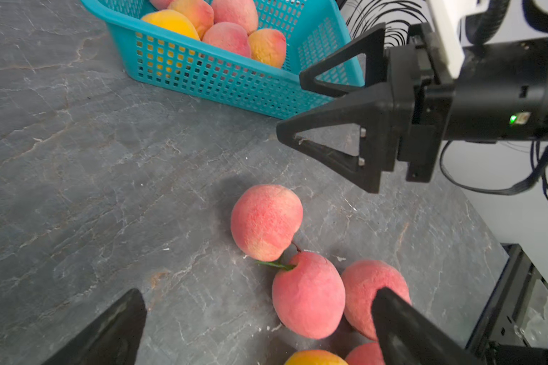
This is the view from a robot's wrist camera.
With the camera unmoved, the horizontal direction the turquoise basket @ (170,61) must move in to be centred is right.
Between the fruit @ (308,291) and the pink peach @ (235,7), the one closer to the gripper's fingertips is the fruit.
The turquoise basket @ (170,61) is the target; the vertical direction the fruit @ (308,291) needs to travel in the image is up.
